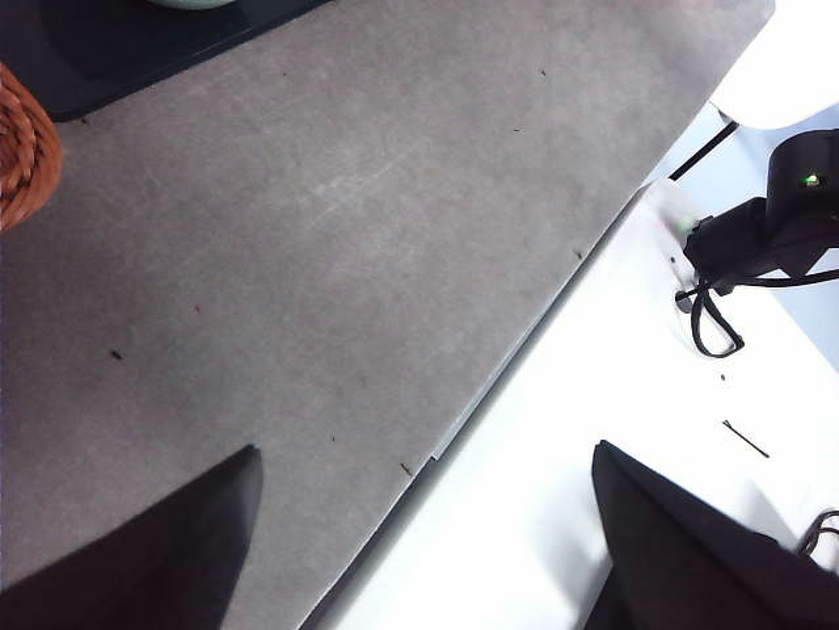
> Forward gap along the tool axis between gripper tips and the basket at 30,147? Give it in inches. Just the number.
5.0
> How far left or right of the fingertips is the basket at 30,147? Give it in inches.
left: 6.0
> For the gripper to line up with the basket at 30,147, what vertical move in the end effector's frame is needed? Give it in inches.
up: 2.0
